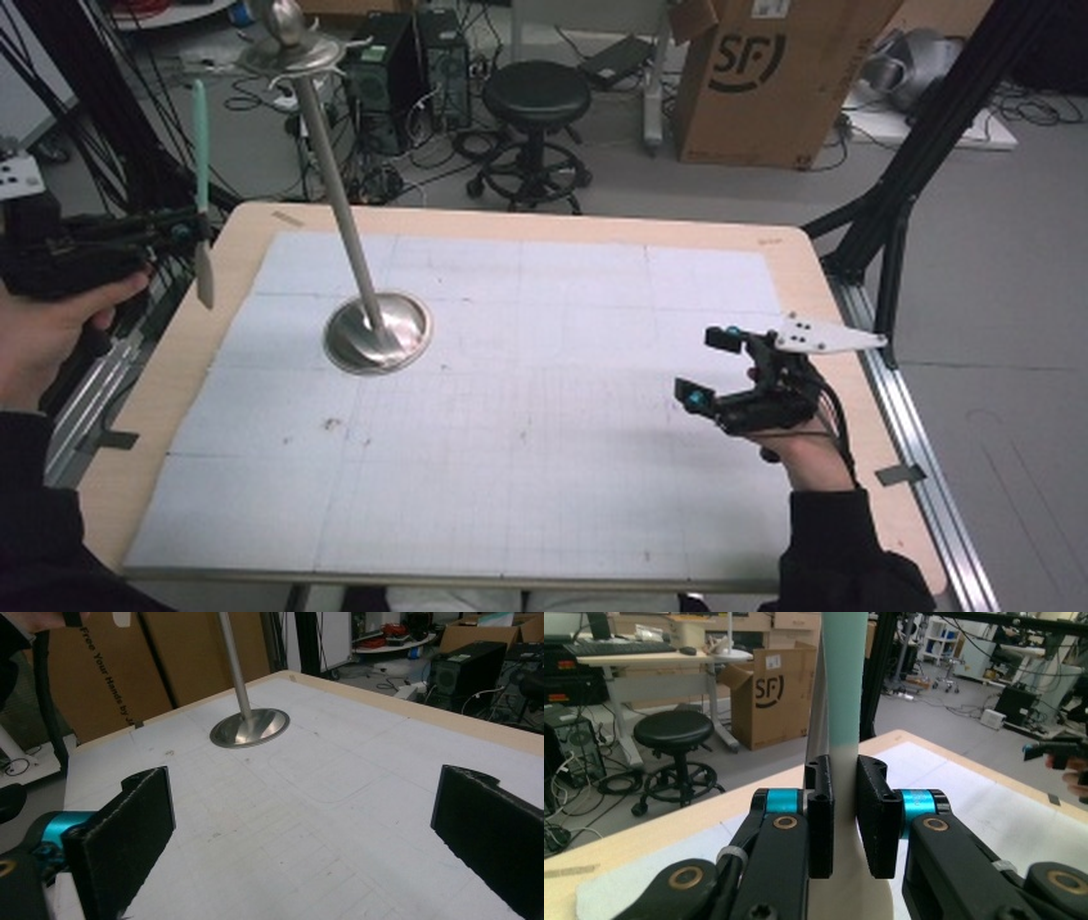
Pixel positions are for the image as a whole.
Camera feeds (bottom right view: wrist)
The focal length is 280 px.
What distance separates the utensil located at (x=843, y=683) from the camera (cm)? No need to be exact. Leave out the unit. 9
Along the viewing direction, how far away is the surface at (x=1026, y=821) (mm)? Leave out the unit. 572
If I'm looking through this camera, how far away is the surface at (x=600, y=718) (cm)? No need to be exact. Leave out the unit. 201
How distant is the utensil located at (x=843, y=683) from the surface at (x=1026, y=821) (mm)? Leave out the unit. 659
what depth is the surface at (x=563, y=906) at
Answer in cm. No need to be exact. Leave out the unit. 32
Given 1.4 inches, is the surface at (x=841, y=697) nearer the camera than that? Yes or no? no
